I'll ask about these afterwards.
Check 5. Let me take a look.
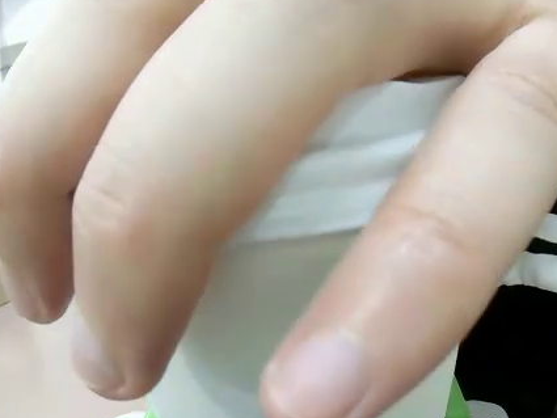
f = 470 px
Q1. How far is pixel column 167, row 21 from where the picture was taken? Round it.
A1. 0.07m

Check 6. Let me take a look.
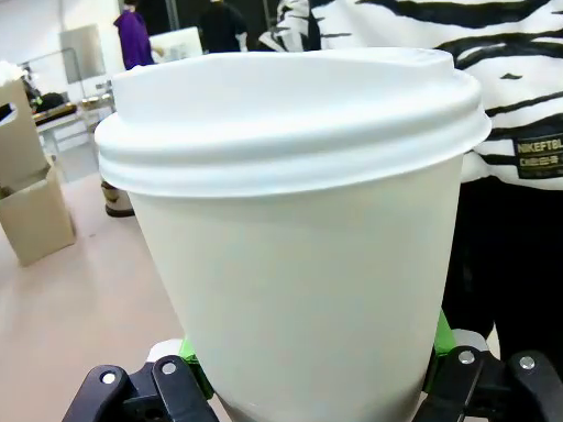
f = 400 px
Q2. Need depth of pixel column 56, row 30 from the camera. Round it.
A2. 4.86m

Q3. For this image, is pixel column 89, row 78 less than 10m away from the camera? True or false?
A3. True

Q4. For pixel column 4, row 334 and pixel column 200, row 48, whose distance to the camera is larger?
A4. Pixel column 200, row 48

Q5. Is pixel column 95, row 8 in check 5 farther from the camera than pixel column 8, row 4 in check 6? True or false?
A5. False

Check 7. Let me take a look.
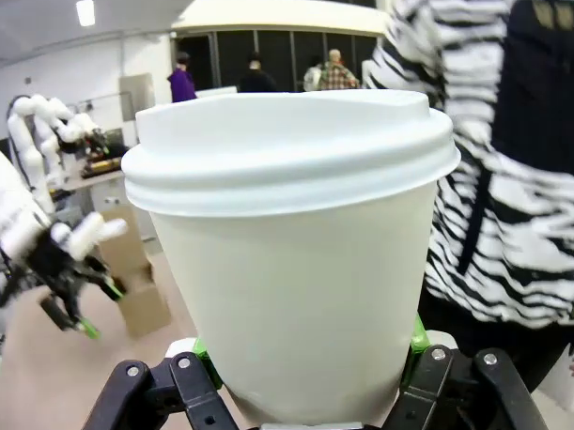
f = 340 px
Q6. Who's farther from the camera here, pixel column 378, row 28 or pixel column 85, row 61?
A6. Pixel column 378, row 28

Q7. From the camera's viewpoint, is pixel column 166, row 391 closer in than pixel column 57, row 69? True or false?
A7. True

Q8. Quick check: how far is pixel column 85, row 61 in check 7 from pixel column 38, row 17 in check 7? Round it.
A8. 2.16m

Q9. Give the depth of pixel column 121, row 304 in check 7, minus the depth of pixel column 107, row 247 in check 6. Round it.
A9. 0.10m

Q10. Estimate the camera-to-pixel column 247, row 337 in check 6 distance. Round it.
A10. 0.08m

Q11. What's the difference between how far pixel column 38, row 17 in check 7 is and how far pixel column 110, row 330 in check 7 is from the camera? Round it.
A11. 2.17m

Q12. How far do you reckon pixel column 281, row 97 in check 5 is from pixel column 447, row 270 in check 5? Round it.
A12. 0.03m

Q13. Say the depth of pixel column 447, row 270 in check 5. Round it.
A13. 0.05m

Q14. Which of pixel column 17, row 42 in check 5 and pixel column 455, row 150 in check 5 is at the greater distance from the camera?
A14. Pixel column 17, row 42 in check 5

